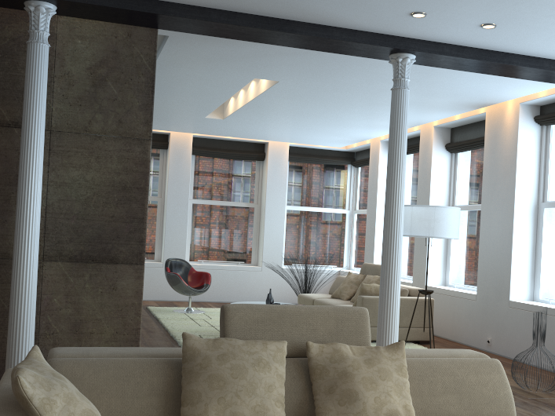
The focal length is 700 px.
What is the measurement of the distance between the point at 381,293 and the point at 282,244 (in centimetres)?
712

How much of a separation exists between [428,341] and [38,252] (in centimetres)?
530

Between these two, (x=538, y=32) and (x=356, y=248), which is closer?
(x=538, y=32)

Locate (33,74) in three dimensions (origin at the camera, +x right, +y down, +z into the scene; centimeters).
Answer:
(-177, -97, 511)

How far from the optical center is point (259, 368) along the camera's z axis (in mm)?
3179

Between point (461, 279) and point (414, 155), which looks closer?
point (461, 279)

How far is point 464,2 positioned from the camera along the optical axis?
4909 millimetres

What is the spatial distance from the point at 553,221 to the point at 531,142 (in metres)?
0.99

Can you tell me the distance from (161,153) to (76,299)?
24.7ft

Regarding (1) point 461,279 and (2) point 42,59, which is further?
(1) point 461,279

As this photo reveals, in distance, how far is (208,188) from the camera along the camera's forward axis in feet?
42.7

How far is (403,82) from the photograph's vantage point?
597 centimetres

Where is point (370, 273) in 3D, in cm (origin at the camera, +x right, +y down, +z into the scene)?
(135, 96, 1011)

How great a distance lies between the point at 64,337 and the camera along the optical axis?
17.8 ft

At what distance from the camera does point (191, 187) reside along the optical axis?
42.4 ft

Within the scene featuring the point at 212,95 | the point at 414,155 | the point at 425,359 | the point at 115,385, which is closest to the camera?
the point at 115,385

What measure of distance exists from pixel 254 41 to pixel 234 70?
156 cm

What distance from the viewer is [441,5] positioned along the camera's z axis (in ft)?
16.4

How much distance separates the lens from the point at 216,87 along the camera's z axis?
326 inches

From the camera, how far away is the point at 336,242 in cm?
1366

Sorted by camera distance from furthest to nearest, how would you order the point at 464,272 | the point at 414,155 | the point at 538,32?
the point at 414,155 → the point at 464,272 → the point at 538,32

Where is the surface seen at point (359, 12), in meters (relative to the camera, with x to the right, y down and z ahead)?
(0.62, -1.46, 5.24)

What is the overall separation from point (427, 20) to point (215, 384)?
3465 millimetres
